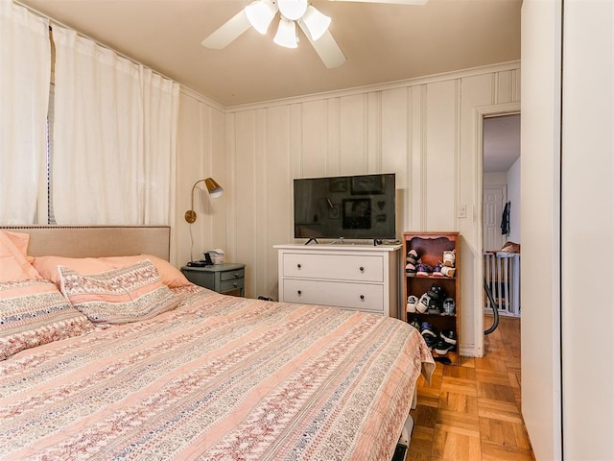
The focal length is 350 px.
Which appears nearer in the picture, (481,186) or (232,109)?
(481,186)

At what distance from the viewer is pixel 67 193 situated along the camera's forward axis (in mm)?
2439

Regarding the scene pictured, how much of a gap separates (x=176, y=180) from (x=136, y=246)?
80cm

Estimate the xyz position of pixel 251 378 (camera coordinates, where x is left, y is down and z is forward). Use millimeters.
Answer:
(187, 501, 1200)

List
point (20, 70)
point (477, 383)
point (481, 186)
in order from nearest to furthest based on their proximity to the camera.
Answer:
point (20, 70)
point (477, 383)
point (481, 186)

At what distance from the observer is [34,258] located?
206 centimetres

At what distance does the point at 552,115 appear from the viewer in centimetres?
135

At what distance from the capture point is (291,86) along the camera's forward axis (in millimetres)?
3514

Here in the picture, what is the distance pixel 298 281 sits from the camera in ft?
10.9

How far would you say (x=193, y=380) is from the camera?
1189 millimetres

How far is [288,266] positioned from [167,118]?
1.74 meters

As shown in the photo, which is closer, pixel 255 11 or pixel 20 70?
pixel 255 11

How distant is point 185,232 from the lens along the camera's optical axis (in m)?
3.59

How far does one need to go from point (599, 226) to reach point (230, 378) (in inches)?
46.4

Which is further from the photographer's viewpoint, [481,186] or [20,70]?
[481,186]

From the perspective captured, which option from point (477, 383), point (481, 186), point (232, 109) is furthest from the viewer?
point (232, 109)

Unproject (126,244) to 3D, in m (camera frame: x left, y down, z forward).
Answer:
(1.40, 0.11, 2.74)

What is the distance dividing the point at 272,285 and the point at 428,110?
2.42 m

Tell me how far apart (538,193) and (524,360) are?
1.03 metres

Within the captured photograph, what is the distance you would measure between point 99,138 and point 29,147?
504mm

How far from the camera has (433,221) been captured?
3.32 metres

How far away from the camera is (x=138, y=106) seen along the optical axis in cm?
293

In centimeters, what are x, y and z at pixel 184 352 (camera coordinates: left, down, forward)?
(50, 50, 146)
